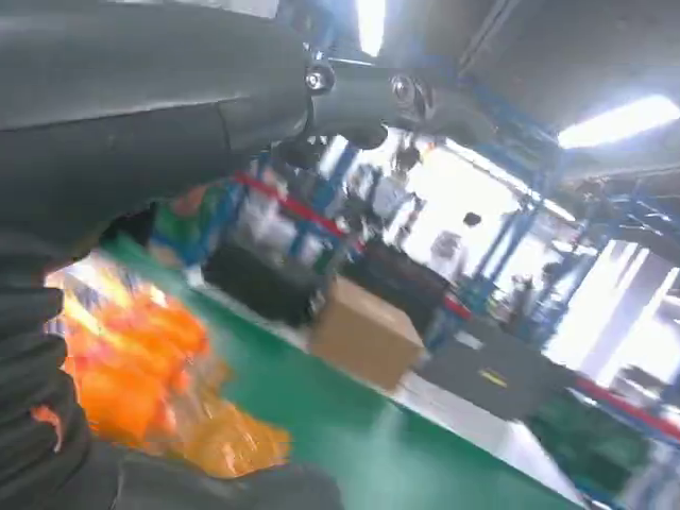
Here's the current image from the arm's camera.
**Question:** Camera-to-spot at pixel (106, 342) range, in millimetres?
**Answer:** 442

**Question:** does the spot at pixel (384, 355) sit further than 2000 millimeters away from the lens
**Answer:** No

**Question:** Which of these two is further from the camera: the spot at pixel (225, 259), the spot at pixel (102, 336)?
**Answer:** spot at pixel (225, 259)

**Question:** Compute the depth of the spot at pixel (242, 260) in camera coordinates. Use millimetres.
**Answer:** 924

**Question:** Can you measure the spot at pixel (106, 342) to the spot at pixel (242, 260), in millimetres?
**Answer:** 488

